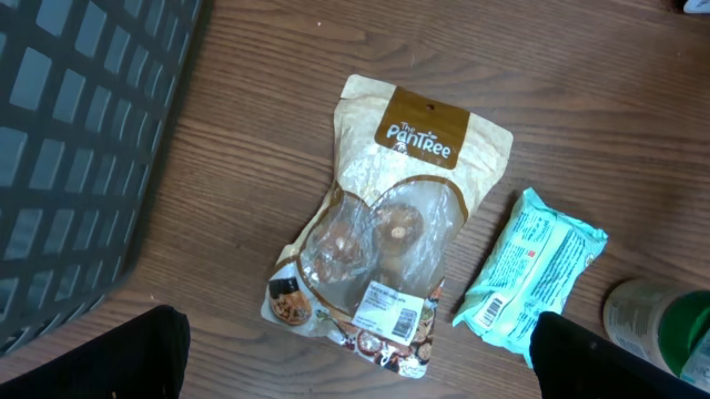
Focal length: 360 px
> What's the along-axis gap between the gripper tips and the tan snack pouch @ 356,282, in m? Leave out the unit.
0.156
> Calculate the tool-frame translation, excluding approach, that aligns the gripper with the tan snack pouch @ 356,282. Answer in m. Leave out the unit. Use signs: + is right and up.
[0.001, -0.110]
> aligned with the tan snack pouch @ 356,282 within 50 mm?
No
